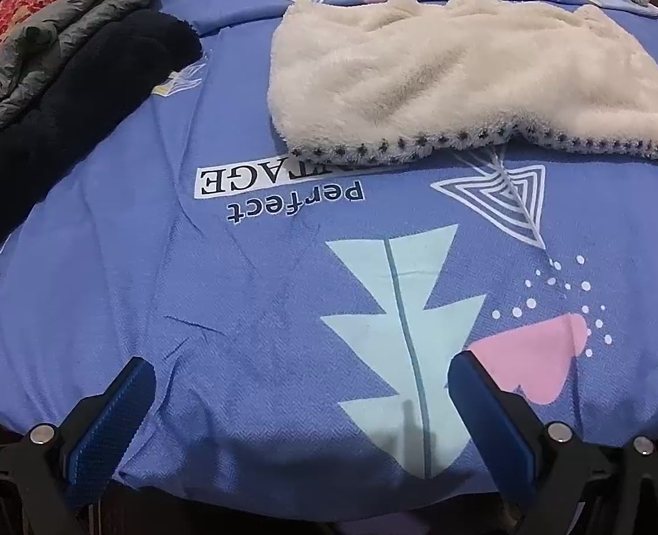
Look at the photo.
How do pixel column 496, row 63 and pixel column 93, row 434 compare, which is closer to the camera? Pixel column 93, row 434.
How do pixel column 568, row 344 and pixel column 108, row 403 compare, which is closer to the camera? Pixel column 108, row 403.
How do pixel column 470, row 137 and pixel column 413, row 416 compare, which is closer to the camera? Pixel column 413, row 416.
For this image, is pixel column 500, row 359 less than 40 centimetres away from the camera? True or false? True.
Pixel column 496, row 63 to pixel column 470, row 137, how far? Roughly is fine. Approx. 7 centimetres.
